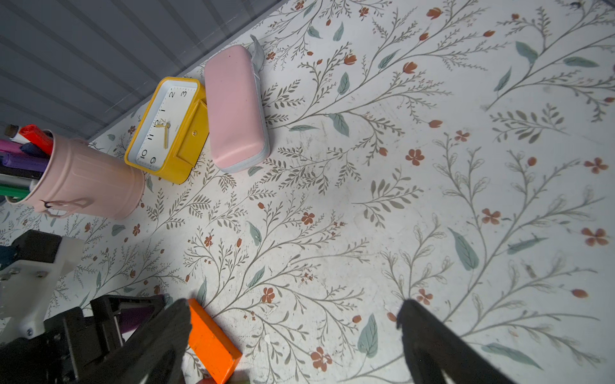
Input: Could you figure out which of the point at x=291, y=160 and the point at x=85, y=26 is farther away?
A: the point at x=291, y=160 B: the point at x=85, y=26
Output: B
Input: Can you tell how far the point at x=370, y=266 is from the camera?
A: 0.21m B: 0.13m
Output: A
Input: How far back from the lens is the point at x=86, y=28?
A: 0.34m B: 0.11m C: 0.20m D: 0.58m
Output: A
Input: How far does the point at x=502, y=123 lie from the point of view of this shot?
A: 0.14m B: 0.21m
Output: B
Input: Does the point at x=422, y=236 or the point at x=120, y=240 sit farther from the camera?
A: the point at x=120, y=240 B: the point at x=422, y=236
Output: A
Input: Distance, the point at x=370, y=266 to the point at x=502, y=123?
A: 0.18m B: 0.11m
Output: A
